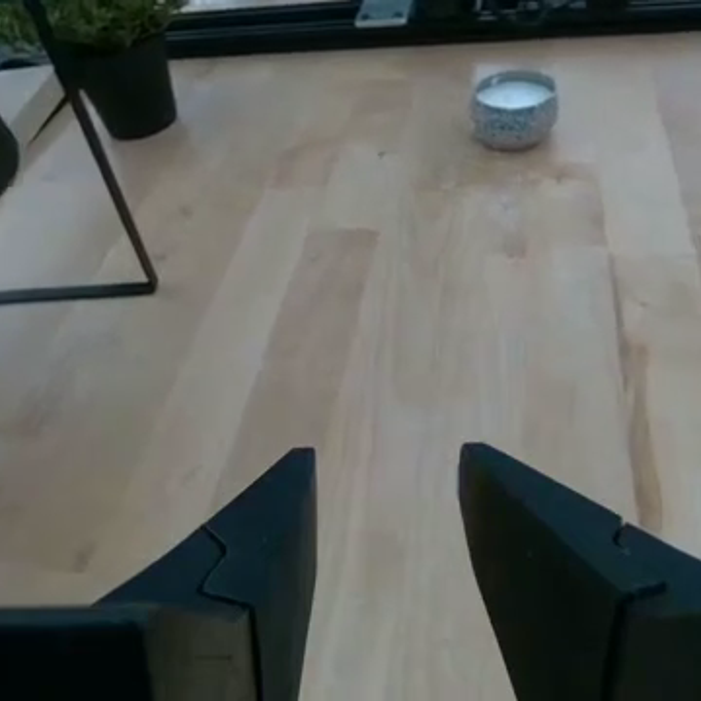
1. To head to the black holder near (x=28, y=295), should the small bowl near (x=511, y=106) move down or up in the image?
Down
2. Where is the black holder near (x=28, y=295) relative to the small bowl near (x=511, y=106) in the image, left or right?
Left
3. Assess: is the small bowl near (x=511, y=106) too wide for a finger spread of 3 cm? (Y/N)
Y
